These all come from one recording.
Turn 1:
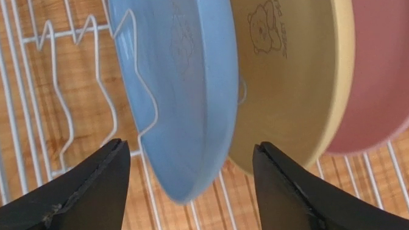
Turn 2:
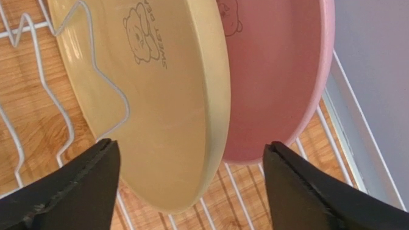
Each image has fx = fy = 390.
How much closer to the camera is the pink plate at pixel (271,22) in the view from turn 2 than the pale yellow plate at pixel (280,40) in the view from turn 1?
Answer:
4.3 cm.
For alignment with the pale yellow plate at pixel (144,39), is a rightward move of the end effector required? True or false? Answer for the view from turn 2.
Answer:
False.
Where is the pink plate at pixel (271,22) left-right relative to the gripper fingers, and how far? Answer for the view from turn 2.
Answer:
Right by 4.4 cm.
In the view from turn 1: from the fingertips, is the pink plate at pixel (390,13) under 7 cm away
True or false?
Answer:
False.
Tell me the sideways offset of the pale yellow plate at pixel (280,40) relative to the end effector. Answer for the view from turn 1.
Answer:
Right by 5.9 cm.
